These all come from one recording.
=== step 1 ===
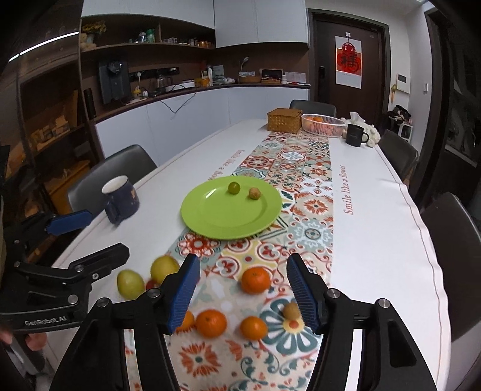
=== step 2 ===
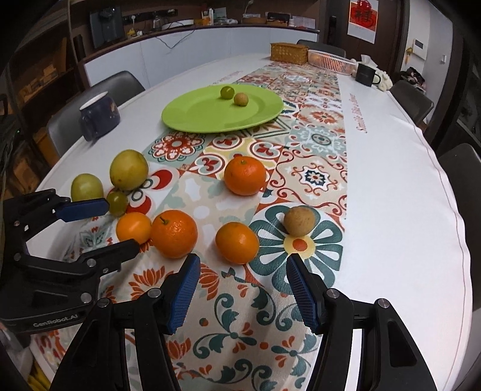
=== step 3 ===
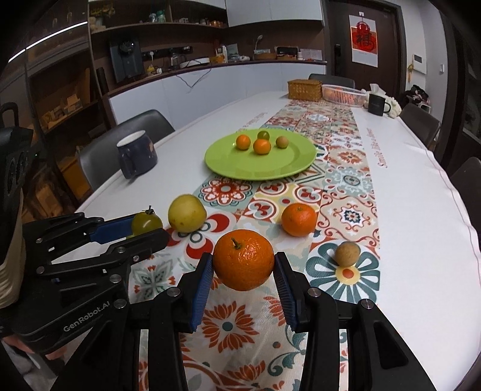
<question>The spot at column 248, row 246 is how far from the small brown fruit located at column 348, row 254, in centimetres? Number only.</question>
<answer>12</answer>
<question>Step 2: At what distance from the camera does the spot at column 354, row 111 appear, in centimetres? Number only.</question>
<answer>33</answer>
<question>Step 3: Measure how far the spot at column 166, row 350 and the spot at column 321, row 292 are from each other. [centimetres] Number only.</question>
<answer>7</answer>
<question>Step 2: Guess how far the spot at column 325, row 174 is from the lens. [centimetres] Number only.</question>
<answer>21</answer>
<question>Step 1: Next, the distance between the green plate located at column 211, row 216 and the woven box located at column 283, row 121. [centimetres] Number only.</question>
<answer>69</answer>
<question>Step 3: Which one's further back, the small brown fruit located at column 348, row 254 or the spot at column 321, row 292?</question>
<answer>small brown fruit located at column 348, row 254</answer>
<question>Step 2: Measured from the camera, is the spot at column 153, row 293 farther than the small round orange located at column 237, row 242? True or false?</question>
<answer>false</answer>
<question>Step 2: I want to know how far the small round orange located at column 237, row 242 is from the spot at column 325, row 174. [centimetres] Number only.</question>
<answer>14</answer>
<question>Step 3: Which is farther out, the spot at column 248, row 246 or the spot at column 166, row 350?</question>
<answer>spot at column 248, row 246</answer>
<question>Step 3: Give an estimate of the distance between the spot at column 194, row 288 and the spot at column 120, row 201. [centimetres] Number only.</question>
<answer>33</answer>
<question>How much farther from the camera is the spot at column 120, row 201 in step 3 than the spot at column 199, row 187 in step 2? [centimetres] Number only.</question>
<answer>12</answer>
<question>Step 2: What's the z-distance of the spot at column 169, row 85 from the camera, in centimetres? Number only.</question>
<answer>46</answer>
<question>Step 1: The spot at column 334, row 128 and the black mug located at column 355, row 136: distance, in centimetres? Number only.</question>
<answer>13</answer>
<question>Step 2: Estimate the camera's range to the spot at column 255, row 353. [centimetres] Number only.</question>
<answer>11</answer>
